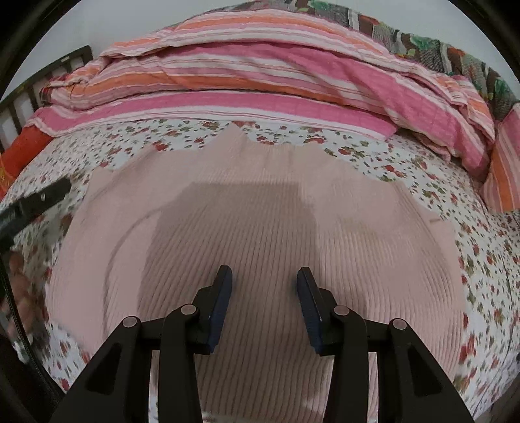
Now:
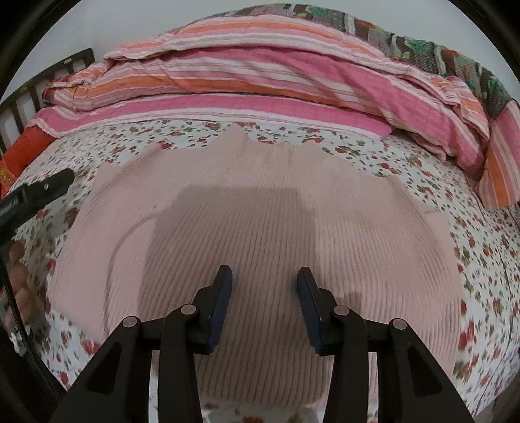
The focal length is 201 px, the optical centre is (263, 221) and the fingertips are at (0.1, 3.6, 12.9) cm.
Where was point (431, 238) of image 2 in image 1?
[435, 246]
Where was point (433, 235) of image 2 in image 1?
[438, 244]
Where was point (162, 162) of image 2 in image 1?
[159, 164]
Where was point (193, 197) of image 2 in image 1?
[193, 197]
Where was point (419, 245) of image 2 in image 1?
[422, 253]
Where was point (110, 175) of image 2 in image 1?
[105, 179]
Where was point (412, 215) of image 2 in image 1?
[416, 222]
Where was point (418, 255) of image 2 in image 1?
[421, 263]
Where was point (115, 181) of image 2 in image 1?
[111, 185]
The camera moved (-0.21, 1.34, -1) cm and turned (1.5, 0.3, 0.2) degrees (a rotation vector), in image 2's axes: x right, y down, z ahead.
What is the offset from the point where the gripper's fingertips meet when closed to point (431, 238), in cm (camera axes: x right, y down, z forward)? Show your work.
Match in image 1: (435, 246)
Lens distortion: too large to triangulate
Depth ≈ 13.9 cm
Right of the camera ≈ 15.7 cm
Down from the camera ≈ 1.5 cm
Offset = (right, down, depth) - fingertips = (15.7, 1.5, 13.9) - (0.1, 3.6, 12.9) = (15.6, -2.1, 1.0) cm
Would closing now pinch that exact spot? no
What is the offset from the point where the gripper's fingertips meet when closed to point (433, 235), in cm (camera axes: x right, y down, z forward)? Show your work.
Match in image 1: (438, 244)
Lens distortion: too large to triangulate
Depth ≈ 14.1 cm
Right of the camera ≈ 16.3 cm
Down from the camera ≈ 1.3 cm
Offset = (right, down, depth) - fingertips = (16.3, 1.3, 14.1) - (0.1, 3.6, 12.9) = (16.2, -2.3, 1.2) cm
Would closing now pinch that exact spot? no
